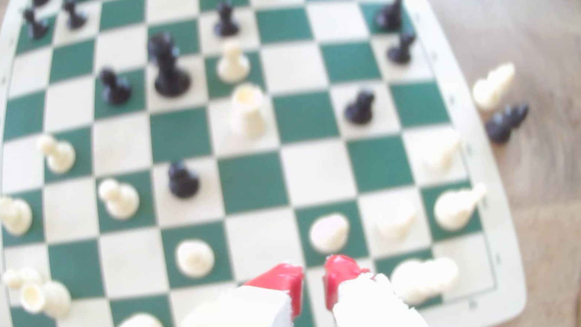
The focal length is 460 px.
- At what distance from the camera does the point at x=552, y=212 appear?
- About 25.9 centimetres
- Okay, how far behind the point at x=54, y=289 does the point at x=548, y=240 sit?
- About 3.6 centimetres
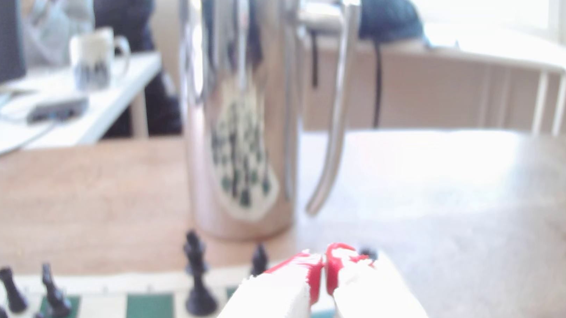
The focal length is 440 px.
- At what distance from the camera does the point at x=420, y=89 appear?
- About 193.4 centimetres
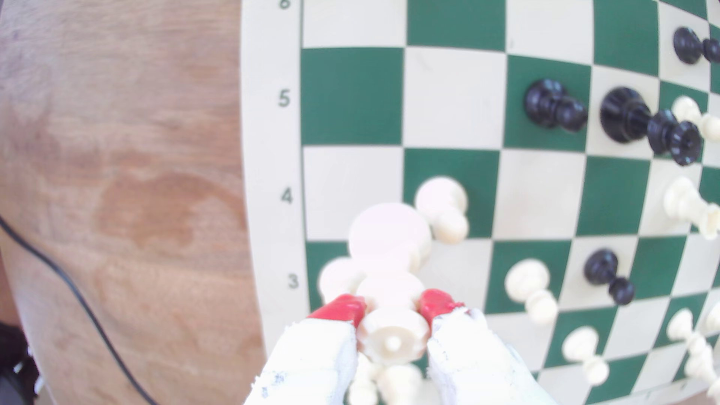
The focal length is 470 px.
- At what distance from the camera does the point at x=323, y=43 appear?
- About 15.5 centimetres
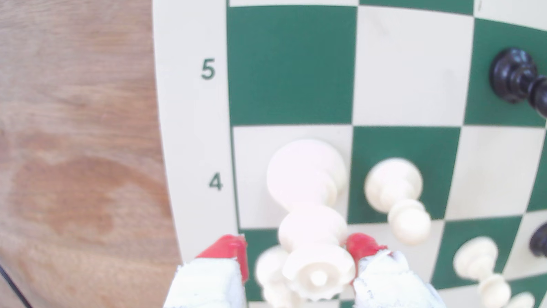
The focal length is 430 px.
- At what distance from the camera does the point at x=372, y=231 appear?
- About 14.7 centimetres
